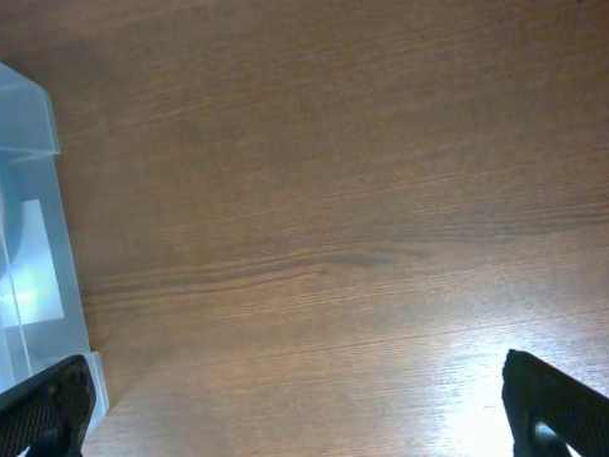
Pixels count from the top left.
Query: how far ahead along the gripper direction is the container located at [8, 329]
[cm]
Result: 16.6
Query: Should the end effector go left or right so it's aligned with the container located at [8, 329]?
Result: left
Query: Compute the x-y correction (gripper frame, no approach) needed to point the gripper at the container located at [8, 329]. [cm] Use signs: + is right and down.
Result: [-20.5, 12.0]
